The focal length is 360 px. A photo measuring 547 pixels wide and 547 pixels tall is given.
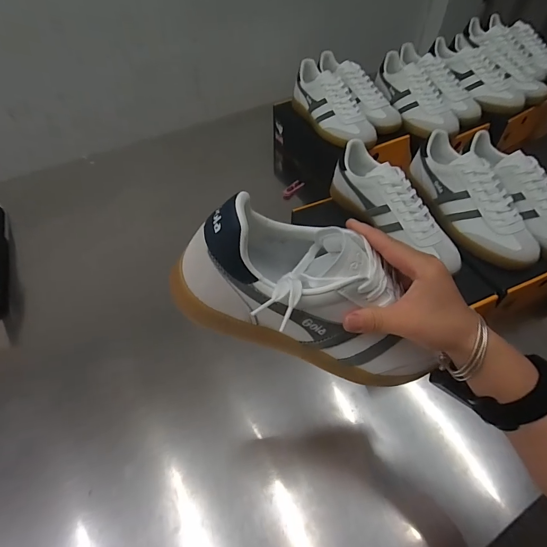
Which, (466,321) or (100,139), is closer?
(466,321)

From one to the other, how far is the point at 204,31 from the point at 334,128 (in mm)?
1742

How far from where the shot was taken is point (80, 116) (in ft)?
7.139

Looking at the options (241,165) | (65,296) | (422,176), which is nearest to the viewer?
(422,176)

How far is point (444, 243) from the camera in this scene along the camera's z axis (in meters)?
0.554

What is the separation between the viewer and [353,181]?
610 millimetres

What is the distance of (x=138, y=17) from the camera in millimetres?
1972

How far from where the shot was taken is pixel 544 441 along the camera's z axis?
11.39 inches

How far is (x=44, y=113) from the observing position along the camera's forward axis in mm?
2058

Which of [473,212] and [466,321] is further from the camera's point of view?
[473,212]

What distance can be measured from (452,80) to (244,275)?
3.033 feet

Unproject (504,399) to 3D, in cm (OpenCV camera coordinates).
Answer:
(18.6, 10.1, 28.6)

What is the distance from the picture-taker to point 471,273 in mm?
574

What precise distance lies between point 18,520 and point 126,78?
7.245 ft

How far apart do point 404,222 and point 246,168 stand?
109.3 cm

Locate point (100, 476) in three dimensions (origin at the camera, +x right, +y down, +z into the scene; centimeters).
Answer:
(-61.3, 72.0, 125.8)

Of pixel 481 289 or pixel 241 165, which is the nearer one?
pixel 481 289

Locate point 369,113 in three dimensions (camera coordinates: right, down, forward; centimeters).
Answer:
(22.3, -37.1, 82.3)

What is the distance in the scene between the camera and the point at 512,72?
93.2cm

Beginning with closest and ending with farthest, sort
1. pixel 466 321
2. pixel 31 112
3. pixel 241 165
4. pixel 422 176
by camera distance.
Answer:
pixel 466 321 < pixel 422 176 < pixel 241 165 < pixel 31 112

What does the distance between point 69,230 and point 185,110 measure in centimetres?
178.9

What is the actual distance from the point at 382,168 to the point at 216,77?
2031 millimetres

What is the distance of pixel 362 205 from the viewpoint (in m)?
0.624
